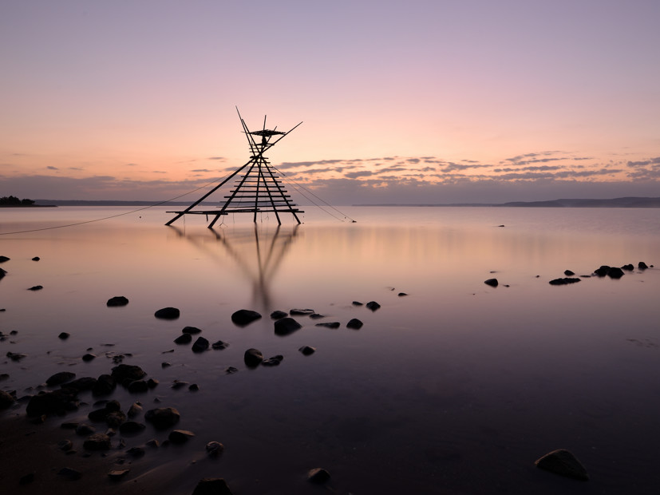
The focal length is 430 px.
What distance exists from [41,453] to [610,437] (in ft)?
24.3

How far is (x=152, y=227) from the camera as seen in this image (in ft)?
181

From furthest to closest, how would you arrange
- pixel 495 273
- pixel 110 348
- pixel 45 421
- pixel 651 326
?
1. pixel 495 273
2. pixel 651 326
3. pixel 110 348
4. pixel 45 421

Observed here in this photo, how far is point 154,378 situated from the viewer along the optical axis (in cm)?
781

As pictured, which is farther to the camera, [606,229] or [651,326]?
[606,229]

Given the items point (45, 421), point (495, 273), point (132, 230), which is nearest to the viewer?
point (45, 421)

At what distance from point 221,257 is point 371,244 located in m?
12.4

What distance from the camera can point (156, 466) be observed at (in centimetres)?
517

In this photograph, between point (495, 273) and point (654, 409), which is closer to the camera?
point (654, 409)

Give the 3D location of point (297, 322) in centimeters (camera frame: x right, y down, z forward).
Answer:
(-85, 198, 1137)

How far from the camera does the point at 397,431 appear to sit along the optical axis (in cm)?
603

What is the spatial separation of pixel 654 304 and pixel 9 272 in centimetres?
2588

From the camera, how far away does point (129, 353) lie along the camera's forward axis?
9.09 m

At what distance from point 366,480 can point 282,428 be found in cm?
160

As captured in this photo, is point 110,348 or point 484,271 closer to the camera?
point 110,348

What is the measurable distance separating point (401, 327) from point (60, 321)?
8968mm

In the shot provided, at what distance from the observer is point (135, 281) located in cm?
1800

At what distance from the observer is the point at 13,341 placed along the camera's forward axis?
993 centimetres

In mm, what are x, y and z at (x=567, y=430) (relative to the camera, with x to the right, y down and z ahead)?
(3421, 2637, 6037)

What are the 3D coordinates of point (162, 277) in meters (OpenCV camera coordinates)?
(-7.22, 1.30, 19.01)

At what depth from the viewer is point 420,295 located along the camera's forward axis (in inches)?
600

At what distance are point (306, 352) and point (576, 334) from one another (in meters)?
6.94

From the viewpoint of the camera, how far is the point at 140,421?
6.21 m
